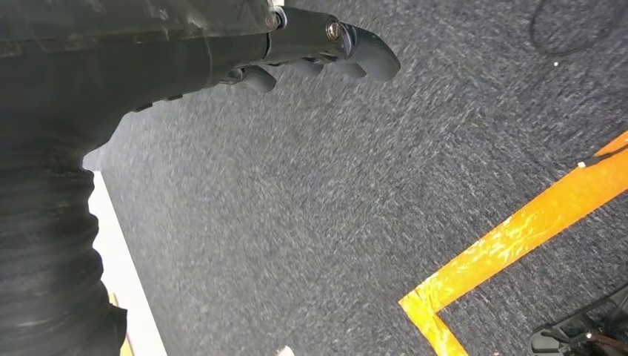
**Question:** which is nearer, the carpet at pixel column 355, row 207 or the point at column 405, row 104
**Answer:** The point at column 405, row 104

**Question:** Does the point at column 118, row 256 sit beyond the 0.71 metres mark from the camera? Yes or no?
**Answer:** Yes

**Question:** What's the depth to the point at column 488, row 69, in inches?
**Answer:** Roughly 20.2 inches

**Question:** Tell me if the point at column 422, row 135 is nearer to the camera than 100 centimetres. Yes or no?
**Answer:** Yes

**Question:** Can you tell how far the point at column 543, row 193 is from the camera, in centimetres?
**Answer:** Roughly 47.5 centimetres

